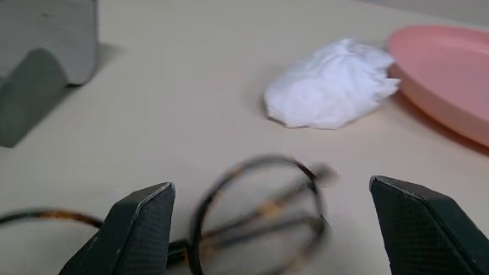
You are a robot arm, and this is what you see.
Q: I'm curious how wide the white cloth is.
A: 50 millimetres.
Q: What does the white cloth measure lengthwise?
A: 92 millimetres.
